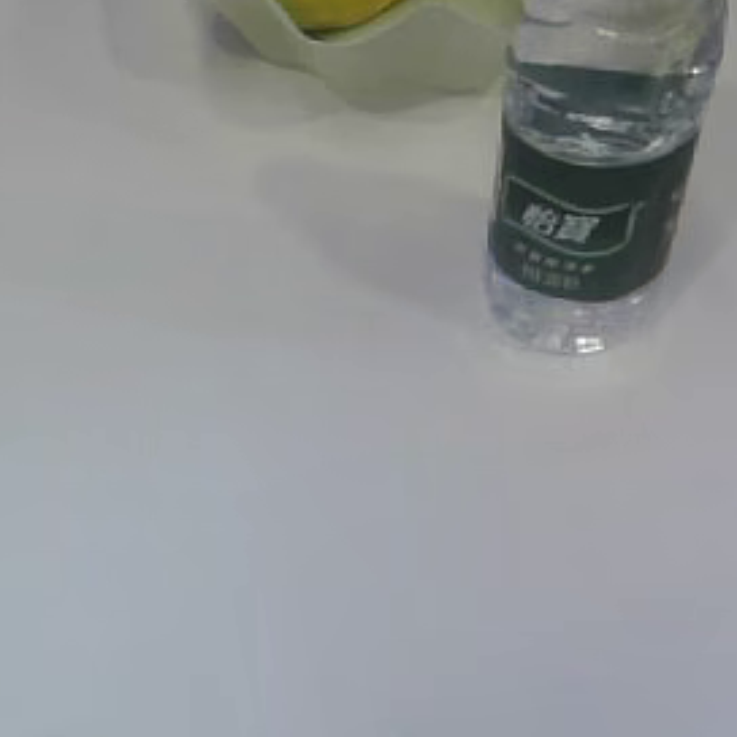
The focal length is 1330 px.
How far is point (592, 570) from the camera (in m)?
0.399
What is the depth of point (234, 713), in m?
0.378
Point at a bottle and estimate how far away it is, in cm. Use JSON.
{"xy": [616, 44], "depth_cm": 36.6}
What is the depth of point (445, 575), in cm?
40.1
